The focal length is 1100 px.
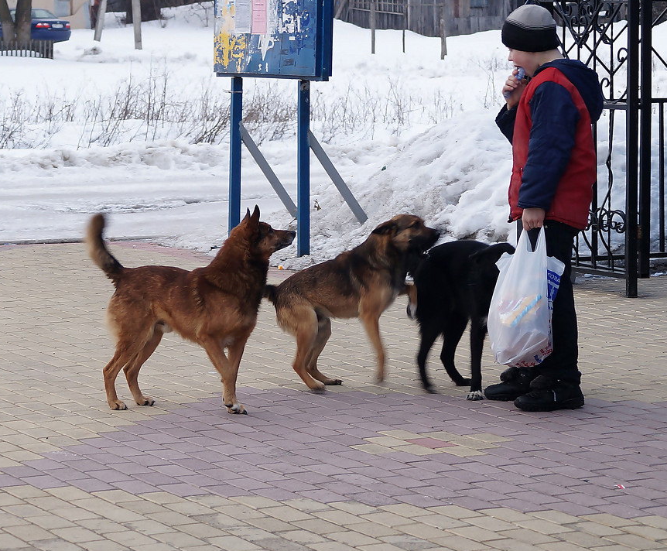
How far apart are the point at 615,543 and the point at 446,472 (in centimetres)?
105

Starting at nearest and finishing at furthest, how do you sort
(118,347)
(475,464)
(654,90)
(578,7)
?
1. (475,464)
2. (118,347)
3. (578,7)
4. (654,90)

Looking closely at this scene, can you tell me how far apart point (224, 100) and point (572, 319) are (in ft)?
74.9

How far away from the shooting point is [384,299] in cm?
661

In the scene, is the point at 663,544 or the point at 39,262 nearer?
the point at 663,544

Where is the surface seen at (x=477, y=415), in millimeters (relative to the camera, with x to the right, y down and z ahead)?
(803, 781, 6085)

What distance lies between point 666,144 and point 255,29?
4.51 m

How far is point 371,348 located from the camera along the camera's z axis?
790 cm

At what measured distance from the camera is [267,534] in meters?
4.23

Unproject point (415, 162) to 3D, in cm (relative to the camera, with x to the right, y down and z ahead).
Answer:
(93, -129, 1248)

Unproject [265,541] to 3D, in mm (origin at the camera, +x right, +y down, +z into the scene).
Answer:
(-258, 1011, 4163)

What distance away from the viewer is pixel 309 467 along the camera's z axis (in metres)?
5.09

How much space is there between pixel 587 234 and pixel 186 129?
43.9 ft

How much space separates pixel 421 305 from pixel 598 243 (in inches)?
201

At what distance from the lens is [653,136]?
1208cm

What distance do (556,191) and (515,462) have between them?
5.44ft

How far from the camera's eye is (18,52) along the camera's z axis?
40.9 meters

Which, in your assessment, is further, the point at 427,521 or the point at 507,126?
the point at 507,126

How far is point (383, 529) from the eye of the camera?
429 centimetres

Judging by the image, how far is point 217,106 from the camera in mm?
26530

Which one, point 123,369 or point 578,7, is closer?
point 123,369

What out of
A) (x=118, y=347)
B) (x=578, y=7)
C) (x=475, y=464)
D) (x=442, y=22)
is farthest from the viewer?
(x=442, y=22)

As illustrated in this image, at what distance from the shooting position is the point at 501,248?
6.48 meters
